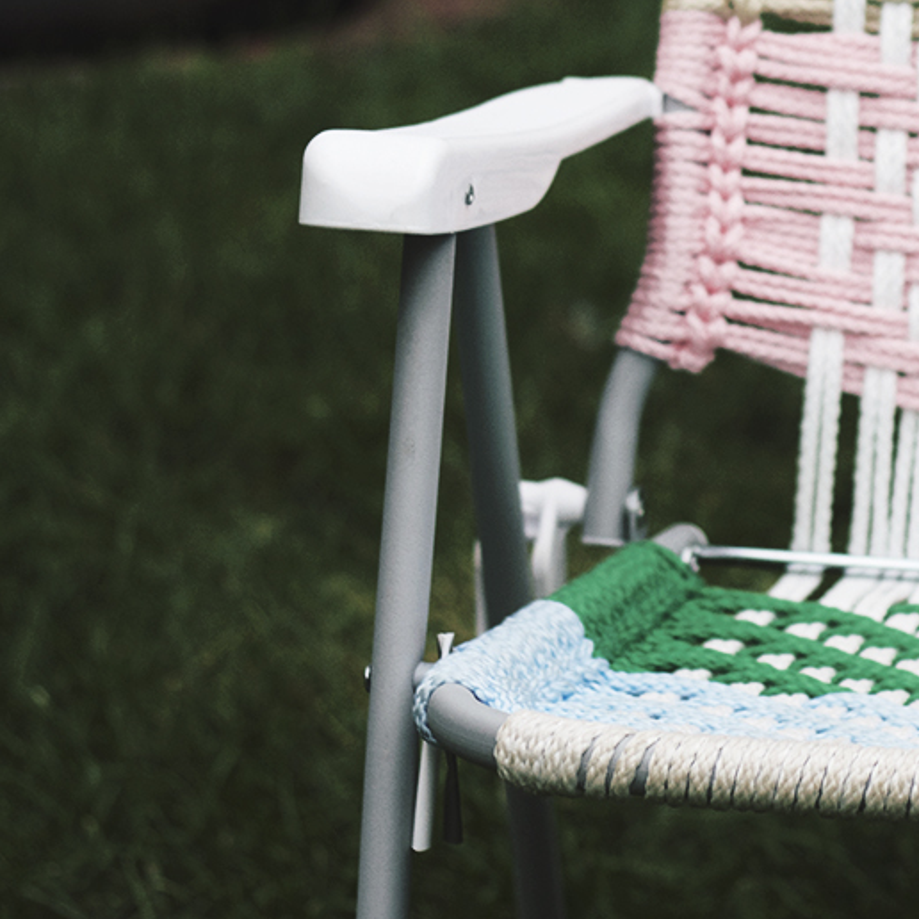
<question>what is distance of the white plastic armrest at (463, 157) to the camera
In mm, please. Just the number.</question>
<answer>1555</answer>
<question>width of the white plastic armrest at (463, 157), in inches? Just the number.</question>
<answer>1.8</answer>
